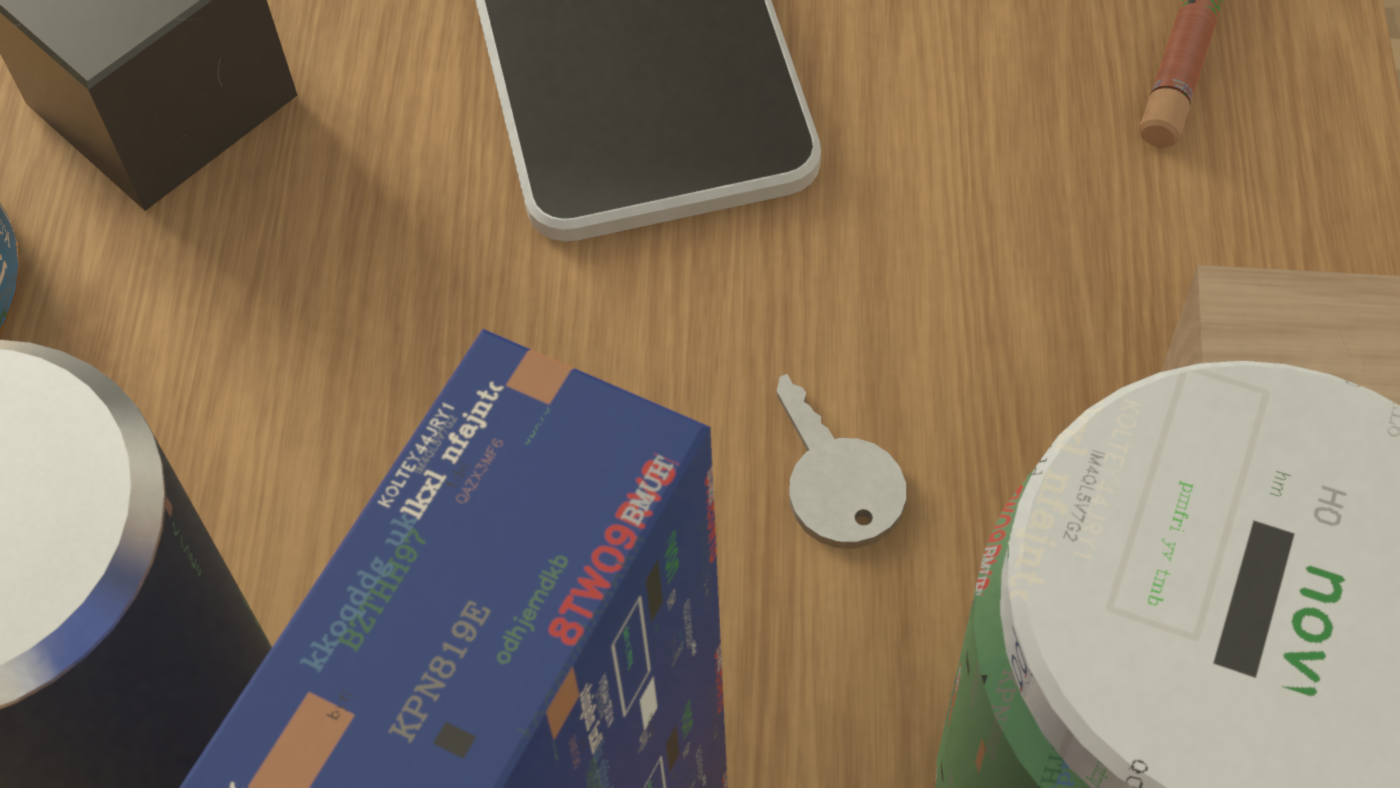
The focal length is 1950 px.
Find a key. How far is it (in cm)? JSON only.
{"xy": [840, 480], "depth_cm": 42.8}
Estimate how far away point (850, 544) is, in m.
0.422
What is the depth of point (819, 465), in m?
0.430
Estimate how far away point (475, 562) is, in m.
0.238
